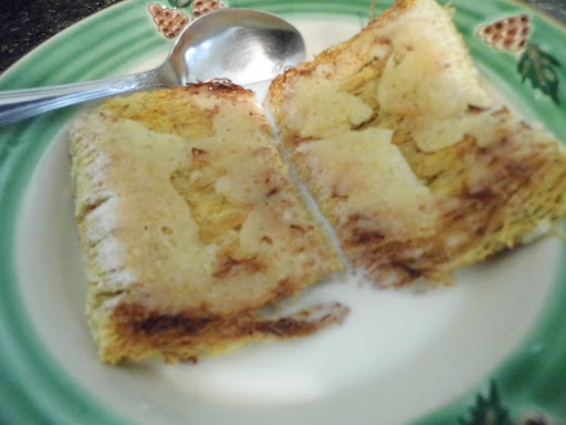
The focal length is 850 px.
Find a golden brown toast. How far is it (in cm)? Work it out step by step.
Location: (190, 226)
Opposite edges: (137, 93), (239, 345)
Size in the image = sqrt((239 - 137)**2 + (345 - 93)**2) = 272 px
Real size ~ 9.0 cm
Distance from the camera = focal length * real size / size in the image = 850 * 9.0 / 272 = 28.1 cm
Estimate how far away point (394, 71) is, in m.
0.308
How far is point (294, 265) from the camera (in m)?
0.278
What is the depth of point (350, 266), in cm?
28.8
